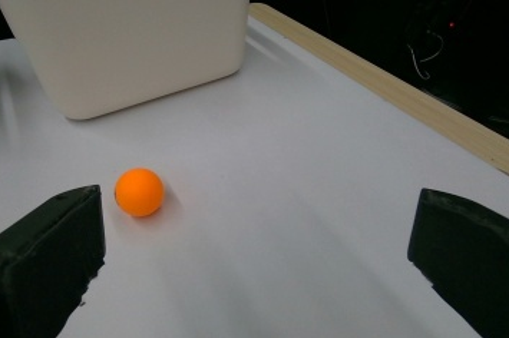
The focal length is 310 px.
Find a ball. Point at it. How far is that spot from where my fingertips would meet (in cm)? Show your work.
Where the fingertips would meet: pixel (249, 190), depth: about 11.2 cm
Ball: pixel (139, 192), depth: about 24.5 cm
Forward = object depth - fingertip depth = 24.5 - 11.2 = 13.3 cm
Right of the fingertips: about -7.5 cm
Down from the fingertips: about 1.0 cm
Straight-line distance = sqrt(forward^2 + right^2 + down^2) = sqrt(13.3^2 + (-7.5)^2 + 1.0^2) = 15.3 cm
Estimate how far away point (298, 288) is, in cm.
22.4
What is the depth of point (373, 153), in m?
0.32
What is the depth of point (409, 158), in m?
0.32
